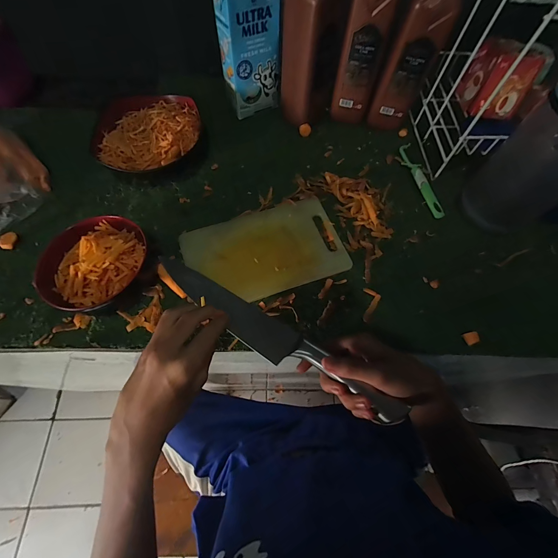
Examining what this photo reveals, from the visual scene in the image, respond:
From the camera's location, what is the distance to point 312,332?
41.2cm

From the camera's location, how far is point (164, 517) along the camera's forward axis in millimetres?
956

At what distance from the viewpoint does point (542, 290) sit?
1.539ft

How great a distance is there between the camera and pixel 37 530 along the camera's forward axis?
1144 millimetres

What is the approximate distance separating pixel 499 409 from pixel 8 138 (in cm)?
151.4

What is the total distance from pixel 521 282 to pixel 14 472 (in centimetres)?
184.2

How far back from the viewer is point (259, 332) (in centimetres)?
31.9

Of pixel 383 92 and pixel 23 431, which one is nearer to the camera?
pixel 383 92

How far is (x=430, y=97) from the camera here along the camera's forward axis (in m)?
0.573

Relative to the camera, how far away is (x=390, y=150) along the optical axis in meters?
0.580

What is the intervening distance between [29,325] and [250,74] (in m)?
0.550

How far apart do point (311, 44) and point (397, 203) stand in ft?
0.971

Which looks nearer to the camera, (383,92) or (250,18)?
(250,18)

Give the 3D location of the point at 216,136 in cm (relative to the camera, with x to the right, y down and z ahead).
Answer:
(-12.7, -28.9, 58.6)

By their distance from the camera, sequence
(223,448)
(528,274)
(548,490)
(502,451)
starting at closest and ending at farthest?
(528,274) < (223,448) < (548,490) < (502,451)

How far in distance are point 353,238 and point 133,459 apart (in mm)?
407

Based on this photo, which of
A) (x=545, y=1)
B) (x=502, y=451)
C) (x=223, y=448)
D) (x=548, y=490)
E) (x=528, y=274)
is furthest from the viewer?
(x=502, y=451)

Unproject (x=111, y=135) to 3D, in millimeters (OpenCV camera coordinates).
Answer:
(-286, -245, 496)

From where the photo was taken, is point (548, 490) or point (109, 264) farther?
point (548, 490)

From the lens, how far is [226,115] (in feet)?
2.028

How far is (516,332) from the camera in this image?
421 millimetres

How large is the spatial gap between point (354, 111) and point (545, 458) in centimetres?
114.0

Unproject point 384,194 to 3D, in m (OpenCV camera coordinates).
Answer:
(0.193, -0.154, 0.528)
